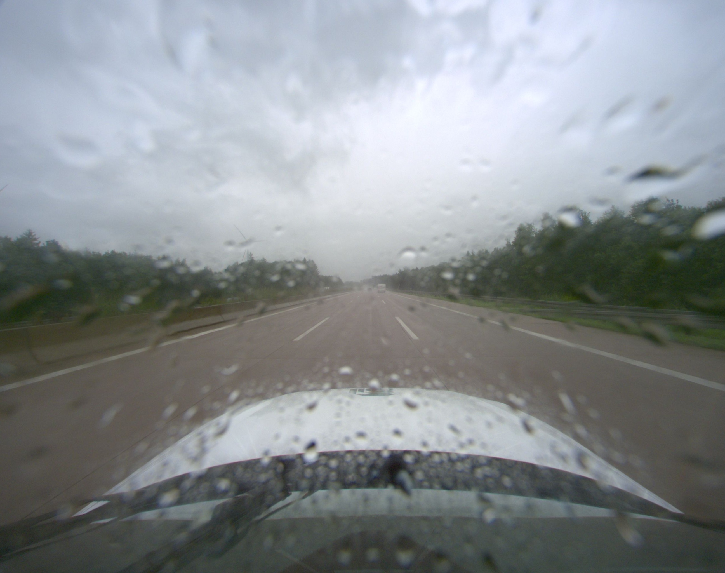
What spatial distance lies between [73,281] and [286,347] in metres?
66.5

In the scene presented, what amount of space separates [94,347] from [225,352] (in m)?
3.45

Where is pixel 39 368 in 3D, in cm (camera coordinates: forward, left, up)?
(557, 674, -168)

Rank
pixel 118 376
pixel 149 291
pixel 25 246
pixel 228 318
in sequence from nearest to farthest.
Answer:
pixel 118 376 < pixel 149 291 < pixel 228 318 < pixel 25 246

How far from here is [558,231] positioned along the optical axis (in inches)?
1533

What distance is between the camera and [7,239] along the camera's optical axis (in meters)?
45.5

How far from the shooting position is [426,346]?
23.1 ft

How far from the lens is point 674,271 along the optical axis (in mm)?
24791

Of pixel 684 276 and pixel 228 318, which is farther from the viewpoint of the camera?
pixel 684 276

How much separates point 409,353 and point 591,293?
131 feet

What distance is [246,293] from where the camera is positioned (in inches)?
775

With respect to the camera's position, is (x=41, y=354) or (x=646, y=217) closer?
(x=41, y=354)

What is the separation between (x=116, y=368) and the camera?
5290 mm

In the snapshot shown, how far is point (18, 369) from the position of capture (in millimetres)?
5225

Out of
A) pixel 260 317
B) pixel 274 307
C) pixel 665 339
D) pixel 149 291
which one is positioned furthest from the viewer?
pixel 274 307

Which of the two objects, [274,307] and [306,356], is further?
[274,307]

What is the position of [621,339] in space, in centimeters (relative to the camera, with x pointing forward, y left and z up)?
(742, -696, -147)

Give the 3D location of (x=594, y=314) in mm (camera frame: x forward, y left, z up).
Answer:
(10517, -8804, -1143)

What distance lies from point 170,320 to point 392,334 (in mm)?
7680

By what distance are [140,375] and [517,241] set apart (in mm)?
59141

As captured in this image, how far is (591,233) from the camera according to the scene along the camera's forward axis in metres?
35.9

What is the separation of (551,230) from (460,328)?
4989 centimetres

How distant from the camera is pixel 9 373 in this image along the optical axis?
5048 millimetres
